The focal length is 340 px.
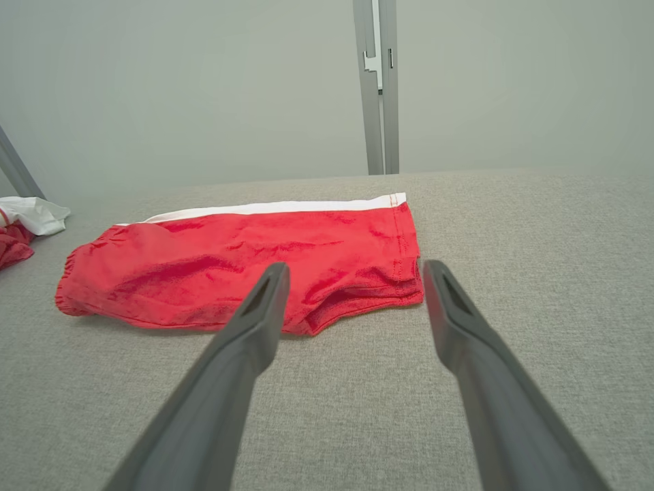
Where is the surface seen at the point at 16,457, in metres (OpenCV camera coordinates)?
(-0.210, 0.143, 0.225)

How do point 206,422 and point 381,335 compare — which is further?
point 381,335

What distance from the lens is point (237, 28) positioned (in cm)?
68.6

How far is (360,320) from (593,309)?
0.566 feet

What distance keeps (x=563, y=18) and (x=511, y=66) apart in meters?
0.11

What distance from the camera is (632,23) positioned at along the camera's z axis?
55.3 centimetres

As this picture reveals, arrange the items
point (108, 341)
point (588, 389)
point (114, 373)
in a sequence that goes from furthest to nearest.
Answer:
1. point (108, 341)
2. point (114, 373)
3. point (588, 389)

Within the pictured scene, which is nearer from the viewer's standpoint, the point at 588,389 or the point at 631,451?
the point at 631,451

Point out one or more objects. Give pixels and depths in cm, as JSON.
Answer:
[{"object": "garment", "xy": [236, 266], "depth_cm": 29.6}]

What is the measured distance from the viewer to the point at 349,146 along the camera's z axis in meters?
0.78

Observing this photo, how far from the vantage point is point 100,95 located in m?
0.82

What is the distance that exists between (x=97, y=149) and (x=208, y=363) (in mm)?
1050

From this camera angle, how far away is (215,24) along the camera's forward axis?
689 millimetres

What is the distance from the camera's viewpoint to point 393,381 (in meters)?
0.22

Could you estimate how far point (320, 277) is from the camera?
263 mm

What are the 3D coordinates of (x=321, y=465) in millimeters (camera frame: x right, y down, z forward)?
(-3, 124, 190)

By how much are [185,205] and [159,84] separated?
0.46m

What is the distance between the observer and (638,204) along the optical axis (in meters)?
0.34
